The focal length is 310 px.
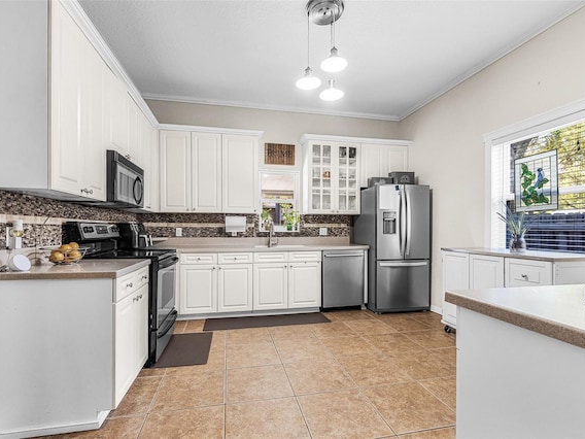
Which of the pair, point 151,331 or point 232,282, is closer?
point 151,331

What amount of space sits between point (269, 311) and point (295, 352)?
1.25 metres

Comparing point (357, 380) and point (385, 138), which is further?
point (385, 138)

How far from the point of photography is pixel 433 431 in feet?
6.03

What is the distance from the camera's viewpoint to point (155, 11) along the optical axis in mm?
2653

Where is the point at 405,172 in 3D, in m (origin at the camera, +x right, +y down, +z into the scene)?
(1.64, -0.68, 4.58)

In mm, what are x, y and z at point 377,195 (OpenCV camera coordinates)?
(1135, -323, 4207)

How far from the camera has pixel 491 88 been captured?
11.1 ft

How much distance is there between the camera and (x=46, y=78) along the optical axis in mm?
1751

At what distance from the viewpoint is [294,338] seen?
3301 mm

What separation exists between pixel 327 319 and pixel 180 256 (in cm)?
197

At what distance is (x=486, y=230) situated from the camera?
3440mm

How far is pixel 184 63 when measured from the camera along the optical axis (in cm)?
348

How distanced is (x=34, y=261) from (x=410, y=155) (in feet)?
15.3

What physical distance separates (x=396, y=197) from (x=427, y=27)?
1983 millimetres

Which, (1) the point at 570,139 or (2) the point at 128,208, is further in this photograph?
(2) the point at 128,208

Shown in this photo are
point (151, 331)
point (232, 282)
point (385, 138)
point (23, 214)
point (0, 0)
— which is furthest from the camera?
point (385, 138)

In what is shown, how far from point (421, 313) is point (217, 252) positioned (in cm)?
281

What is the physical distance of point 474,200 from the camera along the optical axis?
143 inches

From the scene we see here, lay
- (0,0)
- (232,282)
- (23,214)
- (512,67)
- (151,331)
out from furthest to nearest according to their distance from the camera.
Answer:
(232,282)
(512,67)
(151,331)
(23,214)
(0,0)

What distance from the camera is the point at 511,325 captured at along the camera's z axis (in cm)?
94

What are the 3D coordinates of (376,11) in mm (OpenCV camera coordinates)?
(698, -1726, 2621)

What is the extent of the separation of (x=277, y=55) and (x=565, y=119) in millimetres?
2683
